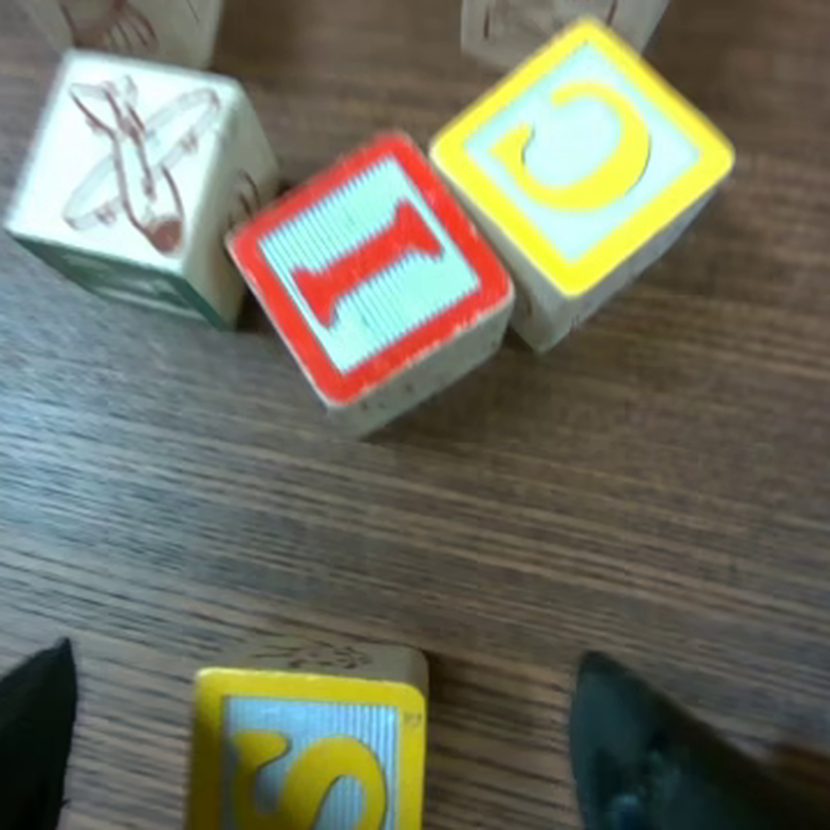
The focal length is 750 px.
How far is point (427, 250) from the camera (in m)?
0.102
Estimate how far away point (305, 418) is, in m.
0.132
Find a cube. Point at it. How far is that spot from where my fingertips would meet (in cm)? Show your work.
Where the fingertips would meet: pixel (320, 688), depth: about 9.5 cm
Cube: pixel (584, 160), depth: about 10.1 cm
Ahead = object depth - fingertip depth = 10.1 - 9.5 = 0.6 cm
Right of the fingertips: about 3.6 cm
Down from the fingertips: about -6.9 cm
Straight-line distance = sqrt(ahead^2 + right^2 + down^2) = sqrt(0.6^2 + 3.6^2 + (-6.9)^2) = 7.8 cm
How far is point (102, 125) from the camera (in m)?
0.113
